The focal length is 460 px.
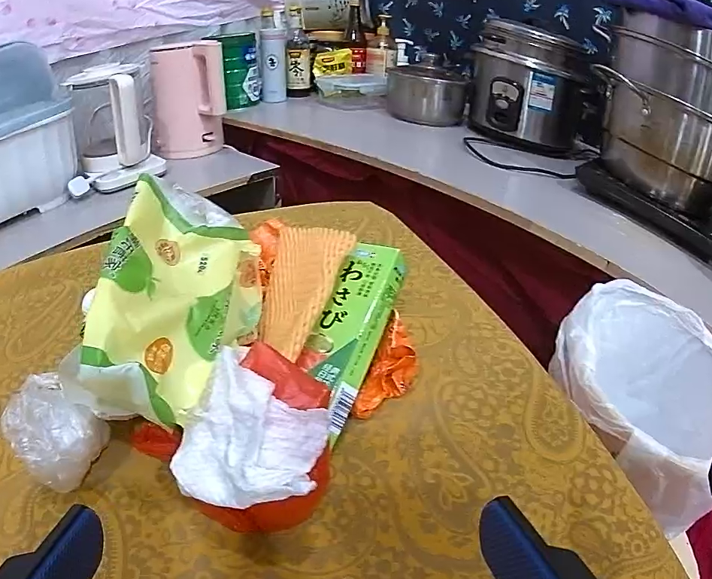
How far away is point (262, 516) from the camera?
22.8 centimetres

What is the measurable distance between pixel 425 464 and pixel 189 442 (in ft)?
0.533

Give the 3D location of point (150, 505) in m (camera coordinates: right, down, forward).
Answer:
(-0.130, 0.136, 0.251)

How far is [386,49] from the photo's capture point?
3.746 feet

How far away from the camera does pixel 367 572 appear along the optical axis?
0.760ft

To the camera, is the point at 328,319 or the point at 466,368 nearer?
the point at 328,319

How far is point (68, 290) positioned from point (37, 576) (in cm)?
46.0

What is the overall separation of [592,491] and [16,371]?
1.620 ft

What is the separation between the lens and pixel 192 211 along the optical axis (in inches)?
11.46

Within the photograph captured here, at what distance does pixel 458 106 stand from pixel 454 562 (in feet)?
3.029

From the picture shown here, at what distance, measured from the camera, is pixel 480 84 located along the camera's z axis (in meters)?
0.871

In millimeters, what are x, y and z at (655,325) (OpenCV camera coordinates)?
(369, 26, 481)

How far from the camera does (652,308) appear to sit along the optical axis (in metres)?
0.475

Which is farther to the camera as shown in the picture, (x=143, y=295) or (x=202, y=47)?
(x=202, y=47)

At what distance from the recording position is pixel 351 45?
3.744 feet

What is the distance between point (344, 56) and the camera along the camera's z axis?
3.634 feet

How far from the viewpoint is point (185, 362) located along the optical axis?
0.228 meters

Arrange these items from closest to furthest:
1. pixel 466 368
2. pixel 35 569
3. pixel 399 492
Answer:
pixel 35 569, pixel 399 492, pixel 466 368

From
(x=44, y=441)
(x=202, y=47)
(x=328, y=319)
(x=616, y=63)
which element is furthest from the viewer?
(x=202, y=47)

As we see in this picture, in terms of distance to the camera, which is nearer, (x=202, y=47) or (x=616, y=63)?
(x=616, y=63)

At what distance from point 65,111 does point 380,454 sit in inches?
28.17

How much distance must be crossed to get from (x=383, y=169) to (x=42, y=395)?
0.646 meters

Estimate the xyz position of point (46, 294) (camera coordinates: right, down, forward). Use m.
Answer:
(-0.339, -0.006, 0.432)
